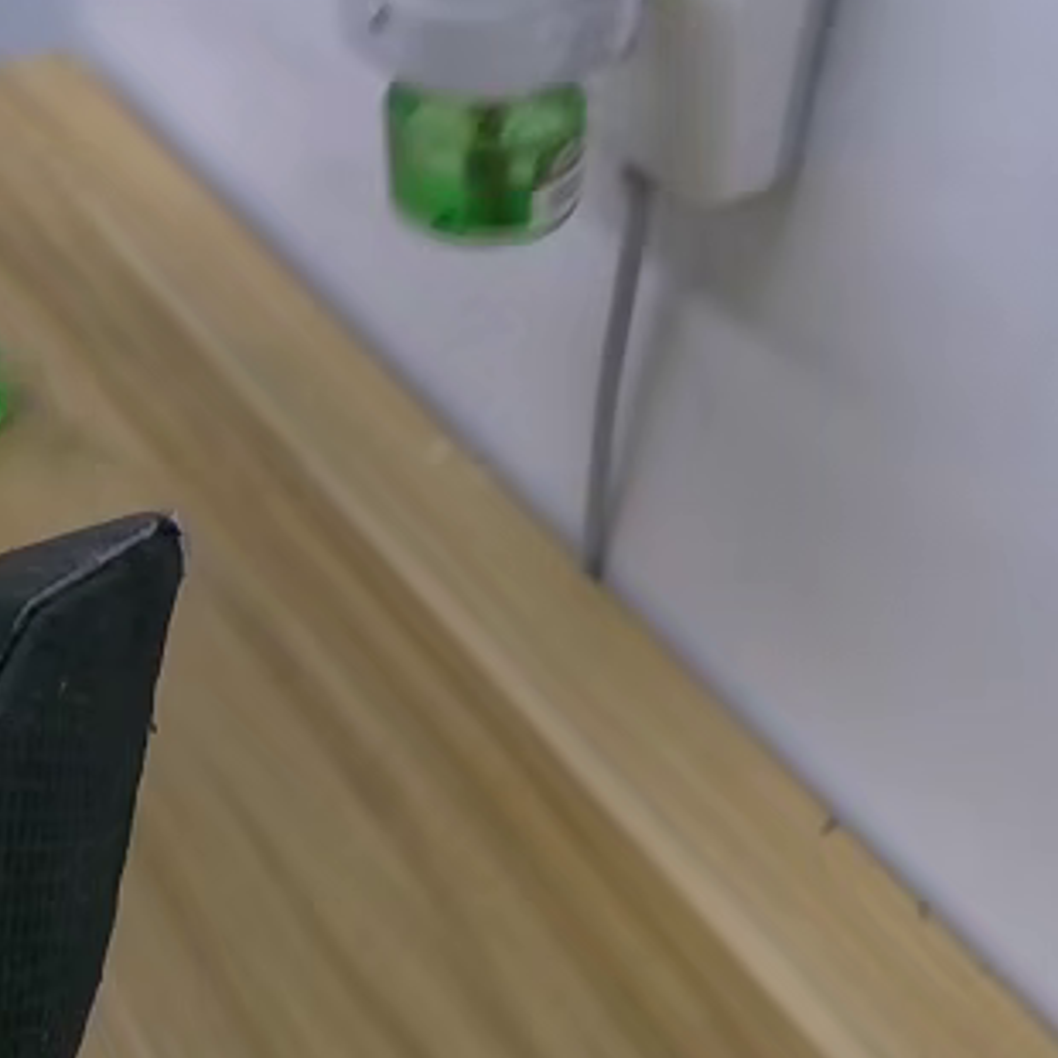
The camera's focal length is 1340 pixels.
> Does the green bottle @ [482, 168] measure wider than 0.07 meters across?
nope
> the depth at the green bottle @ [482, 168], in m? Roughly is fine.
around 0.28 meters
